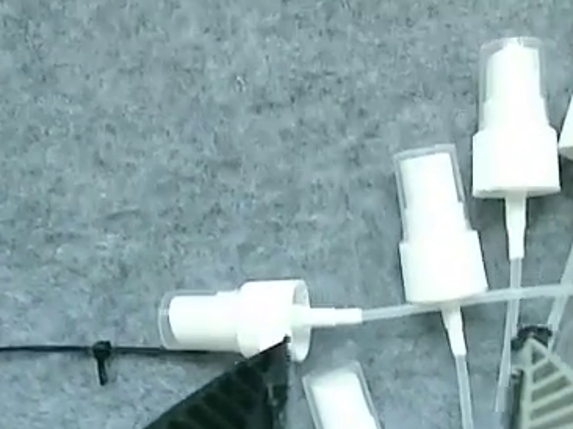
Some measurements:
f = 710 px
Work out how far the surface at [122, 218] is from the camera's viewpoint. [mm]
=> Approximately 226 mm.
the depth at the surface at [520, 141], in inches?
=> Approximately 7.3 in.
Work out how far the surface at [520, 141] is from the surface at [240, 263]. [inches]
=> Approximately 3.5 in.
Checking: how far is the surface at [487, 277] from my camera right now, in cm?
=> Approximately 20.5 cm.
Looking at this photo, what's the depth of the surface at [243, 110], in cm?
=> Approximately 21.9 cm.
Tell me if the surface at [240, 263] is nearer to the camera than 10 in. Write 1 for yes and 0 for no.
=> 1
